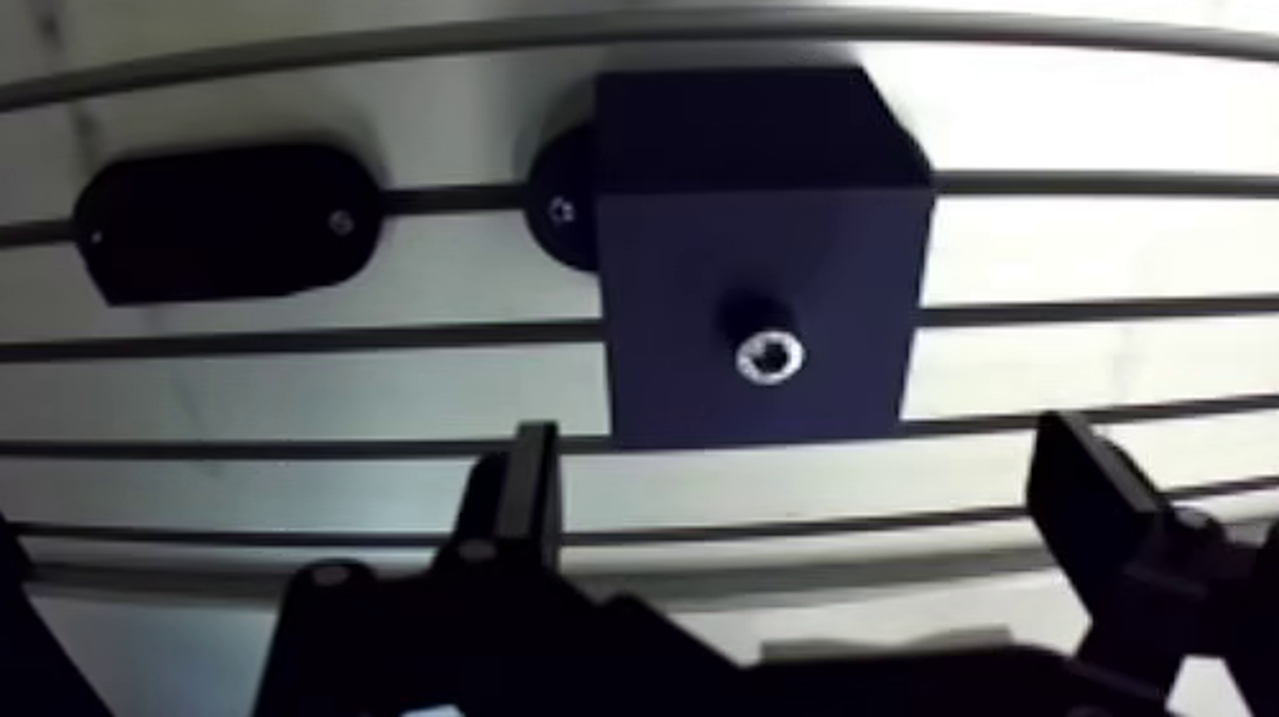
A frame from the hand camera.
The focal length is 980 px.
Question: What's the depth to the slotted table at (1236,118)?
Answer: about 0.265 metres

Question: How wide does the dark block at (756,248) measure?
Answer: about 0.074 metres

Question: How far away does the dark block at (756,248) sit from the point where this was shot?
Answer: about 0.214 metres

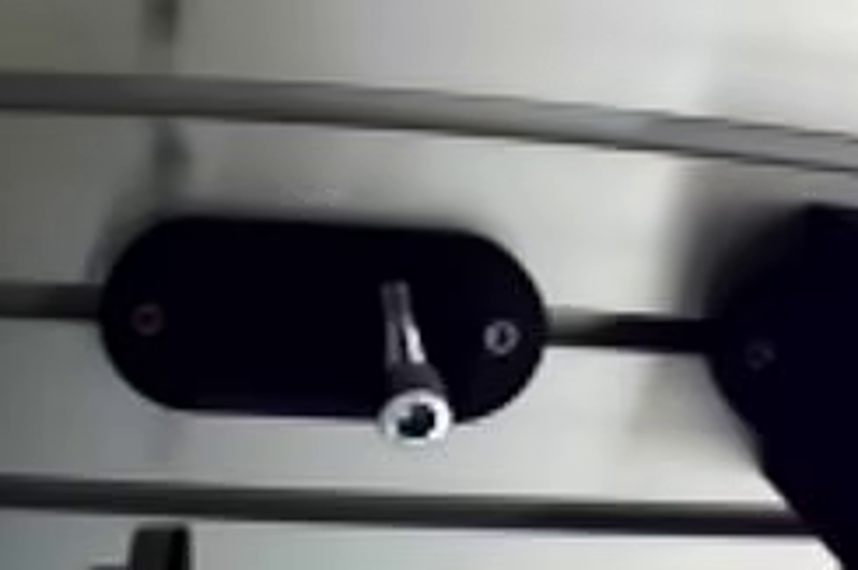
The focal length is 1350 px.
Question: What's the depth to the bolt at (404,372)?
Answer: about 0.275 metres

Question: How wide does the holder at (243,312) measure?
Answer: about 0.045 metres

Question: How far away does the holder at (243,312) sit from the point where this was shot?
Answer: about 0.306 metres

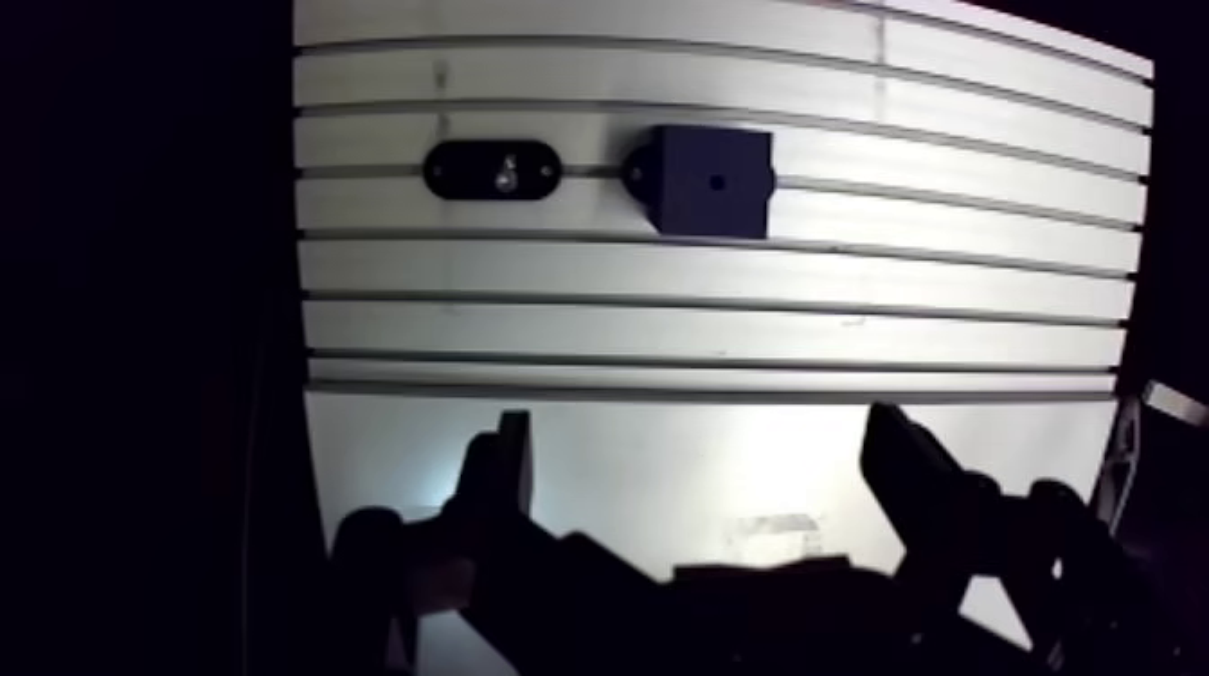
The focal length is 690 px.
Question: What's the depth to the blue block at (693,196)?
Answer: about 0.449 metres

Question: How wide does the blue block at (693,196) measure?
Answer: about 0.074 metres

Question: How far away does the black holder at (461,169) sit from the point where this was shot?
Answer: about 0.498 metres

